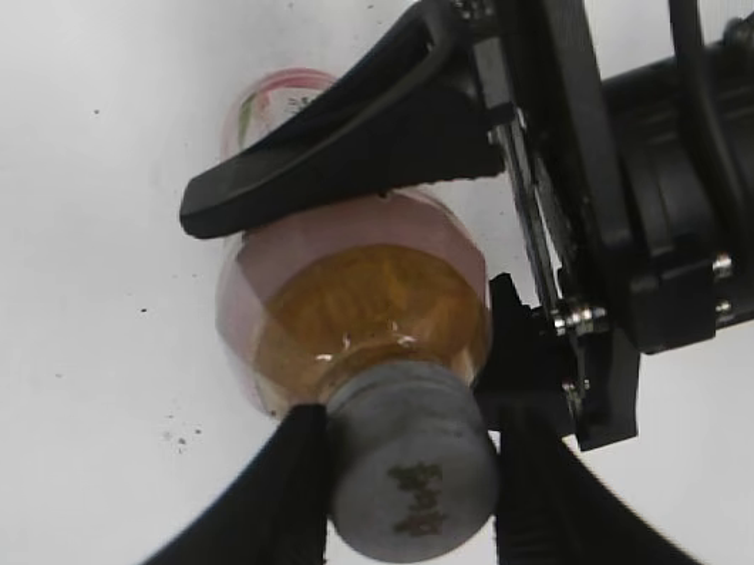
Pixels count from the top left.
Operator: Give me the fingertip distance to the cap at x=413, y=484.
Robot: The cap at x=413, y=484 is 13 millimeters away.
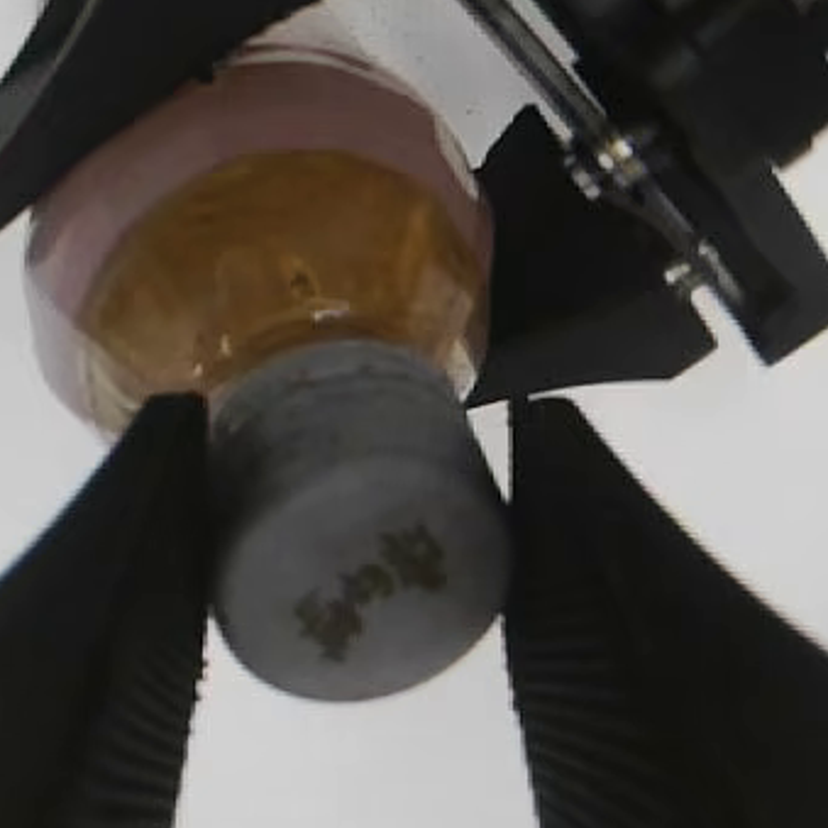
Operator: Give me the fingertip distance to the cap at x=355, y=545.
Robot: The cap at x=355, y=545 is 15 millimeters away.
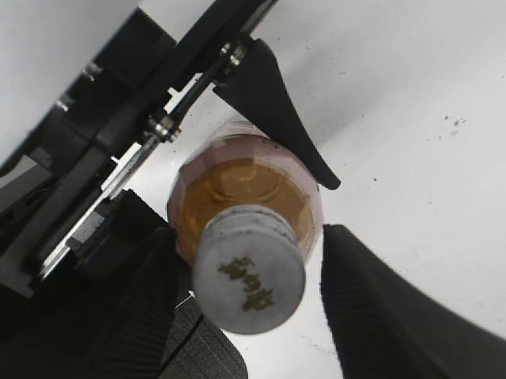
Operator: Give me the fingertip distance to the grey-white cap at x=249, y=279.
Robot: The grey-white cap at x=249, y=279 is 22 millimeters away.
